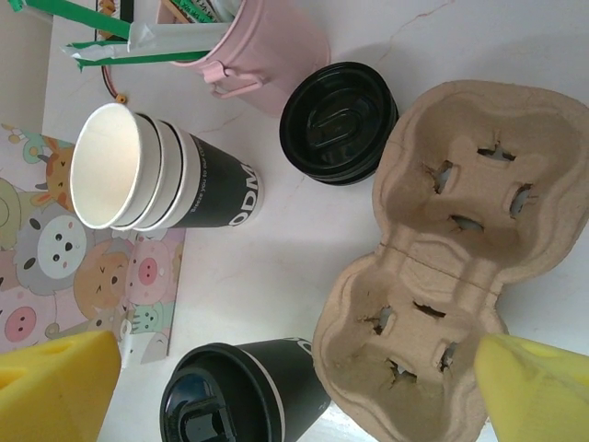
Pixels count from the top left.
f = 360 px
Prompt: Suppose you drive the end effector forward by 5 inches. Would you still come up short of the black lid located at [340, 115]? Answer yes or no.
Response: yes

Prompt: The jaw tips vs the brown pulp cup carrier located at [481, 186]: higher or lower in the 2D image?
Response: In the 2D image, the jaw tips appear lower than the brown pulp cup carrier located at [481, 186].

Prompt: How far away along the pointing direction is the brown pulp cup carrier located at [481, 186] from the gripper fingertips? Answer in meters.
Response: About 0.146 meters along the axis.

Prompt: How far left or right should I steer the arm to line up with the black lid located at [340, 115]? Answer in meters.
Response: Close to 0.034 meters right.

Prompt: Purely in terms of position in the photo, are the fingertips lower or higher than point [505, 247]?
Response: The fingertips are lower in the photo.

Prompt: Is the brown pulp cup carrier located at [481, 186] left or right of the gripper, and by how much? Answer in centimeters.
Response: Close to 11.7 centimeters right.

